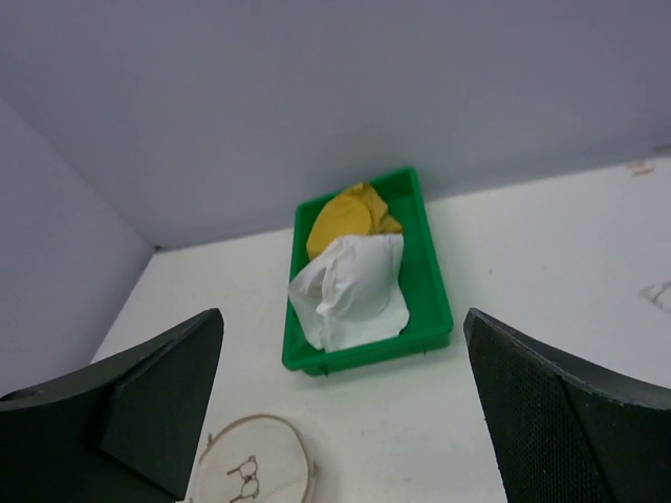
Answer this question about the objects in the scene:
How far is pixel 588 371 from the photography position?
3.41 inches

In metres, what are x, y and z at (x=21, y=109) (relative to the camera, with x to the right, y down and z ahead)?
(-0.652, -0.301, 0.824)

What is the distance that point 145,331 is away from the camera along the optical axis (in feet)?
2.820

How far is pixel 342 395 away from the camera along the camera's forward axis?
23.08 inches

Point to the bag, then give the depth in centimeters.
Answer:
(256,463), 51.5 centimeters

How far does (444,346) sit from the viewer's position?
0.573 meters

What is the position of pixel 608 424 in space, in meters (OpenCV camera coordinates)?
(0.044, 0.027, 0.067)

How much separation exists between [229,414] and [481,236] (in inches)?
19.44

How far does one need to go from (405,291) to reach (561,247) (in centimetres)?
24.0

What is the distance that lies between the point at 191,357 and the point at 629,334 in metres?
0.539

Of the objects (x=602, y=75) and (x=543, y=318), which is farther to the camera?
(x=602, y=75)

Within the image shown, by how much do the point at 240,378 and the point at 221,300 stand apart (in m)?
0.206

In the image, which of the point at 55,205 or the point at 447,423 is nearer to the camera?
the point at 447,423

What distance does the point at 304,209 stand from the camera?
2.693 feet

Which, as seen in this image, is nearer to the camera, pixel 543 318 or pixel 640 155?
pixel 543 318

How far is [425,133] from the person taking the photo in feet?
2.362

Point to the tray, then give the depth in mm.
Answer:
[433,272], 585 mm

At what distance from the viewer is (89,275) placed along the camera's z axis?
0.934 meters

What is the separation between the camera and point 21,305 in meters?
0.797
